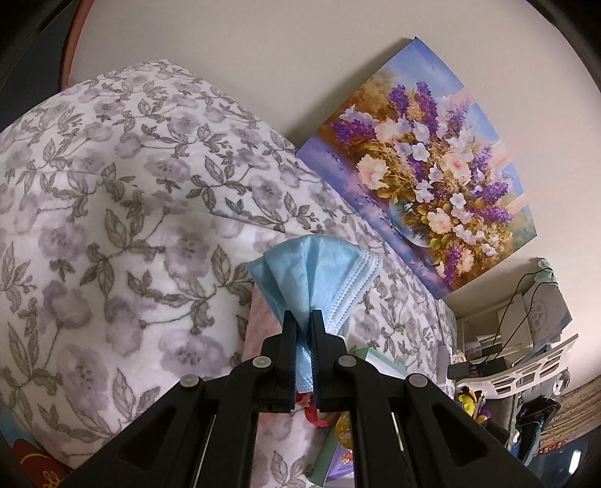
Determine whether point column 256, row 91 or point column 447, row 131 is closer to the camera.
Point column 447, row 131
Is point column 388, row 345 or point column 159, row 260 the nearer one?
Point column 159, row 260
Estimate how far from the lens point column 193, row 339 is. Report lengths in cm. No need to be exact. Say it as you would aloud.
Twenty-two centimetres
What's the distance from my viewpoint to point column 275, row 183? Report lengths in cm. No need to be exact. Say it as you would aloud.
Forty centimetres
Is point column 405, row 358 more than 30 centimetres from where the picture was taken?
Yes
